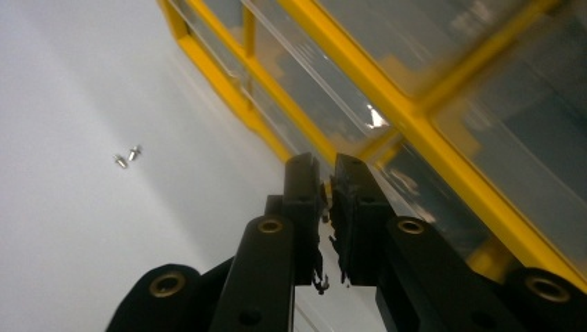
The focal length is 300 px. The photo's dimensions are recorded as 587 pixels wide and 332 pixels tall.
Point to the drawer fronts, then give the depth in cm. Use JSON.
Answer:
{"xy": [414, 104], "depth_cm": 13.1}

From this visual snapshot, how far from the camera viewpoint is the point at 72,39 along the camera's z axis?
35.7cm

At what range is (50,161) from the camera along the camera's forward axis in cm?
31.6

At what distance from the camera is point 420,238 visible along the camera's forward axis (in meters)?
0.069

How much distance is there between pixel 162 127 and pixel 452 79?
30.9 centimetres

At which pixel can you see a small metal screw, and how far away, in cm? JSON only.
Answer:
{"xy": [133, 152], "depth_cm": 32.8}

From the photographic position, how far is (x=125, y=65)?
13.99 inches

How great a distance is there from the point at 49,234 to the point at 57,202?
3.2 centimetres

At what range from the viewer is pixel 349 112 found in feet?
0.514

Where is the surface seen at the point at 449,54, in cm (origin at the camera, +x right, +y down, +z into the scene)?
(6.0, -4.3, 11.6)

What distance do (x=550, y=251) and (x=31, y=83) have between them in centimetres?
47.2

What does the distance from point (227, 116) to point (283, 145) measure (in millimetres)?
82

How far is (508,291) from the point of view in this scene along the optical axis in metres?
0.058

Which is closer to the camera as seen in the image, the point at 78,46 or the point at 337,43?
the point at 337,43

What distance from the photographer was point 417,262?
0.198 ft

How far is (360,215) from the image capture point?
0.075 metres

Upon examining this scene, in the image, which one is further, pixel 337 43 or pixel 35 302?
pixel 35 302

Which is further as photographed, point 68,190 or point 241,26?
point 68,190

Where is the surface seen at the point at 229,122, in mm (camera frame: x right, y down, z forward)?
(-75, -51, 352)
